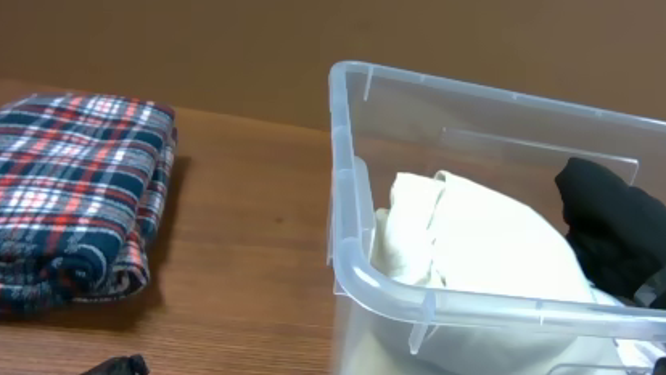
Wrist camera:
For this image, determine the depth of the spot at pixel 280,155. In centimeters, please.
The depth is 55.3 centimeters.
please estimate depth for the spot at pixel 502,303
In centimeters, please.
I'd say 18.2 centimeters.
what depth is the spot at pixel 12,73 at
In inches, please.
24.0 inches from the camera.
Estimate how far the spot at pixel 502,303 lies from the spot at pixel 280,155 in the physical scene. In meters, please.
Straight line: 0.395 meters.
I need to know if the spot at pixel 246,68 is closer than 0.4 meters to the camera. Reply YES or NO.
NO.
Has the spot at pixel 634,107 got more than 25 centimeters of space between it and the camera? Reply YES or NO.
YES.
